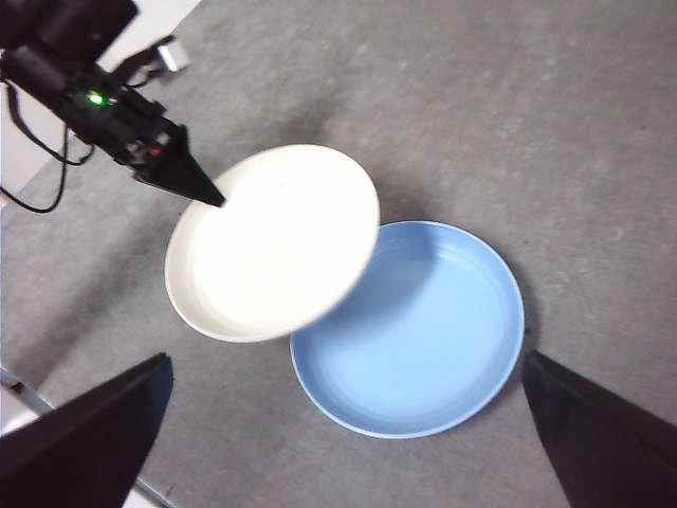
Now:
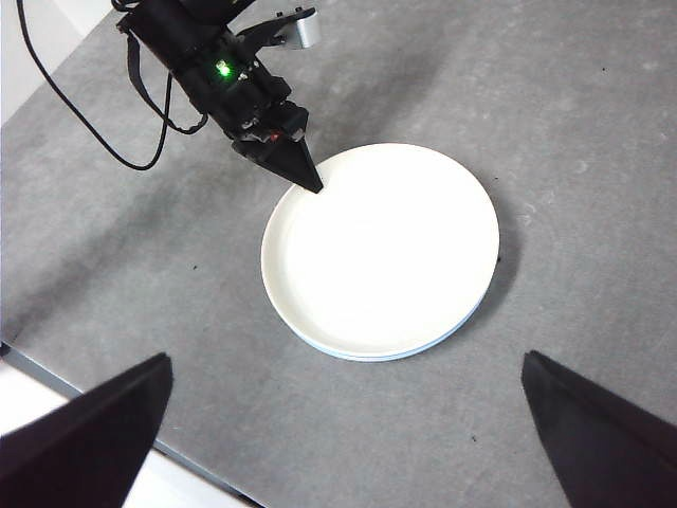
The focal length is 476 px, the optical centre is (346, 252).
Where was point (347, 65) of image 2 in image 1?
[376, 116]
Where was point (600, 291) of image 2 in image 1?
[636, 374]
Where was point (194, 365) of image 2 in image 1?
[210, 425]
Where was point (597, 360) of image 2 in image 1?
hidden
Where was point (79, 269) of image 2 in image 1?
[107, 315]
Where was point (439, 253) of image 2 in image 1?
[464, 321]
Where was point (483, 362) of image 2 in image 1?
[509, 445]
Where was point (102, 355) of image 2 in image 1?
hidden
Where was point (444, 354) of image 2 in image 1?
[467, 432]
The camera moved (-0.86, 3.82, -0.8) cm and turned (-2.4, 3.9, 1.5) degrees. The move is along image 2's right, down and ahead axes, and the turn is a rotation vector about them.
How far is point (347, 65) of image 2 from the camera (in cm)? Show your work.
Same point in image 1: (376, 116)
Lens distortion: small
Without the rotation = (376, 116) rotated by (2.4, -3.9, -1.5) degrees = (340, 94)
Shift in y = 94 - 65 = 29 px
Pixels from centre = 94 - 252 = -158 px
Depth = (focal length * move down - pixels from centre * move ahead) / shift = (476 * 3.82 - (-158) * (-0.8)) / 29 = (1818.32 - 126.4) / 29 = 1691.92 / 29 = 58.3 cm
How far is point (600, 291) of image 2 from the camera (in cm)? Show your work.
Same point in image 1: (636, 374)
Lens distortion: small
Without the rotation = (636, 374) rotated by (2.4, -3.9, -1.5) degrees = (594, 342)
Shift in y = 342 - 291 = 51 px
Pixels from centre = 342 - 252 = 90 px
Depth = (focal length * move down - pixels from centre * move ahead) / shift = (476 * 3.82 - 90 * (-0.8)) / 51 = (1818.32 - (-72)) / 51 = 1890.32 / 51 = 37.1 cm
